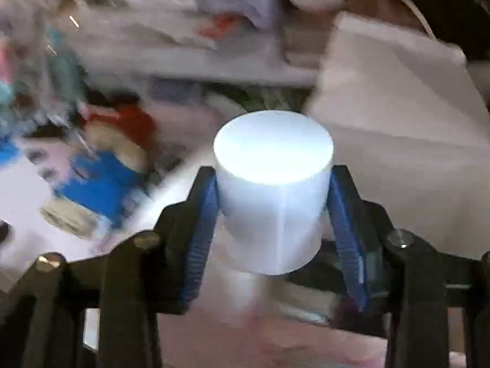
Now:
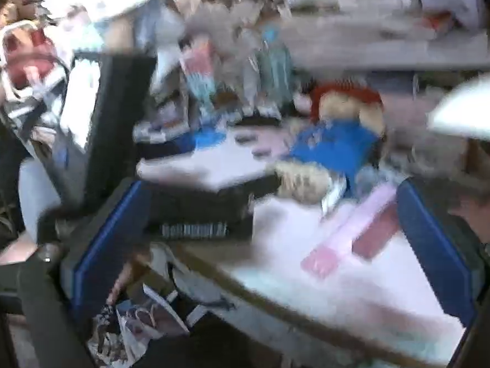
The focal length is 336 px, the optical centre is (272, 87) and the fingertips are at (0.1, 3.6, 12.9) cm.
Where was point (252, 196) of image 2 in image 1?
out of view
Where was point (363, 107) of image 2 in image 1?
[123, 144]
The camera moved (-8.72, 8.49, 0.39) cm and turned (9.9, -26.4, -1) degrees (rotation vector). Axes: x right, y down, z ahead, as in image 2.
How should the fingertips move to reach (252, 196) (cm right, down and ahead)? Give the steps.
In image 1: out of view, so can't triangulate
Depth ≈ 19.8 cm
Right of the camera ≈ -1.2 cm
Down from the camera ≈ 6.7 cm
Offset = (right, down, depth) − fingertips = (-1.2, 6.7, 19.8) − (0.1, 3.6, 12.9) = (-1.3, 3.1, 6.9) cm
Between the fingers? no
